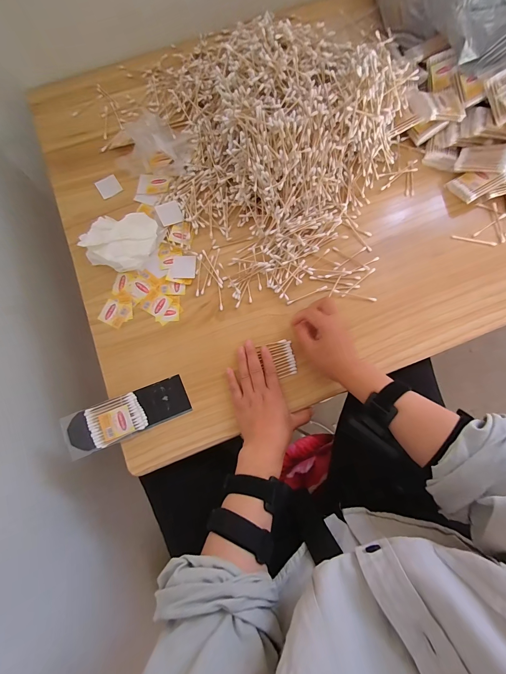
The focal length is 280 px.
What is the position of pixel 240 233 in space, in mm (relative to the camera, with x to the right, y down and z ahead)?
(-23, -181, 497)

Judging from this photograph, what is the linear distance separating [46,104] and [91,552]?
33.93 inches

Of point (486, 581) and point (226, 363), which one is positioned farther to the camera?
point (226, 363)

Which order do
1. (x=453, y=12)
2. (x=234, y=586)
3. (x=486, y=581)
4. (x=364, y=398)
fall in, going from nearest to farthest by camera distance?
(x=486, y=581)
(x=234, y=586)
(x=364, y=398)
(x=453, y=12)

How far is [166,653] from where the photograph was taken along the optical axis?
21.5 centimetres

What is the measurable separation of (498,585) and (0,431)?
22.82 inches

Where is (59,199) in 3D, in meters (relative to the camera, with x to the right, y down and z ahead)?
(-0.351, -0.250, 0.515)

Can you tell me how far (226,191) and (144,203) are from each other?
150 mm

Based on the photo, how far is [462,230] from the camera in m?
0.500

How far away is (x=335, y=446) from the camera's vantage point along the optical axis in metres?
0.487

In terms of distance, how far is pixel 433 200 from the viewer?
520 mm

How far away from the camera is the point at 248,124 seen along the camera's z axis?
455 millimetres

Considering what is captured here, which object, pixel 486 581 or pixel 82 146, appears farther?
pixel 82 146

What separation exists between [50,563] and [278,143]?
72.9 centimetres

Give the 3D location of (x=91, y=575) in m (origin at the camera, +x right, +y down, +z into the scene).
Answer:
(-0.268, 0.395, 0.470)

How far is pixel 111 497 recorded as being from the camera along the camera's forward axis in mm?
563

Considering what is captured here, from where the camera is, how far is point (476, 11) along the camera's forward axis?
44.2cm

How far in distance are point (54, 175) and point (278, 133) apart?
413 mm

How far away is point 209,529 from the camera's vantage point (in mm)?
305

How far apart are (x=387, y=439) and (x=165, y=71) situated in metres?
0.784

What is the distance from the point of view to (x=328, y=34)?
48.4 cm

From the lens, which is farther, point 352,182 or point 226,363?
point 352,182

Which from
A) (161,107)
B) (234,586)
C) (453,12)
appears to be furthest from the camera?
(161,107)
